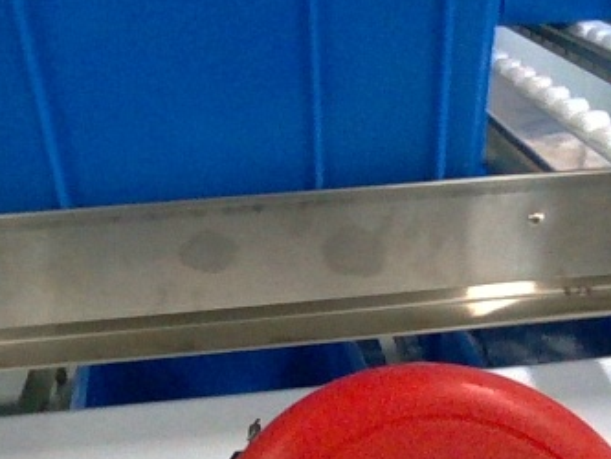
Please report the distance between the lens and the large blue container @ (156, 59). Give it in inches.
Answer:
14.3
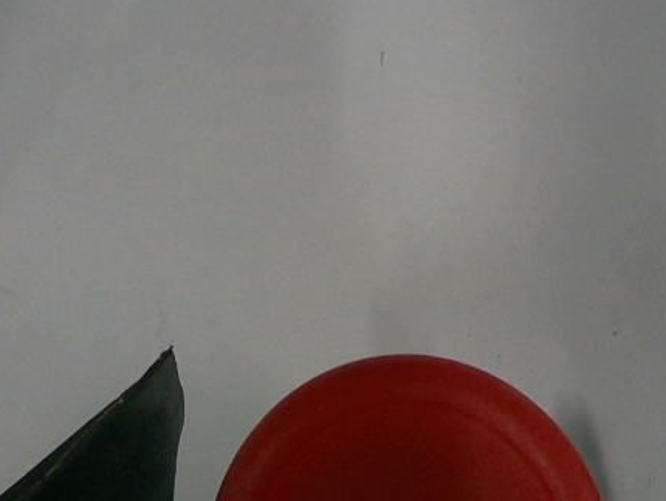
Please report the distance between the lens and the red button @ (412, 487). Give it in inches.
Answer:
2.8
